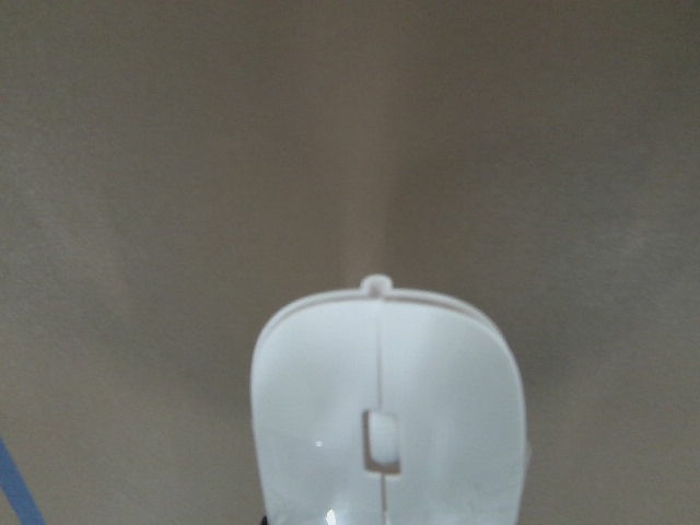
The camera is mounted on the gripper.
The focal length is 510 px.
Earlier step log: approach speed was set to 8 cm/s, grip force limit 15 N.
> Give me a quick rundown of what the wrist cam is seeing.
A white computer mouse with a scroll wheel sits at the bottom center, cut off by the lower edge of the frame. The rest is mostly a plain, dim grey-brown surface, with a bit of blue at the lower left. The image is a little soft and grainy.
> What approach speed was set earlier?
8 cm/s
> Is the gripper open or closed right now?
Can't tell, no gripper fingers are clearly visible in this frame.
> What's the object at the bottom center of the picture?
It's a white computer mouse.
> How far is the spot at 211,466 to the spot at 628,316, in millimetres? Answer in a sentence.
I get 150 millimetres.
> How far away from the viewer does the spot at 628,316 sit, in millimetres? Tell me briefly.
Around 151 millimetres.
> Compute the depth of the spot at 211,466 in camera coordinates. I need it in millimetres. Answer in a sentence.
It's 186 millimetres away.
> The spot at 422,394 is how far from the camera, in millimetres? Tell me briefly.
Close to 142 millimetres.
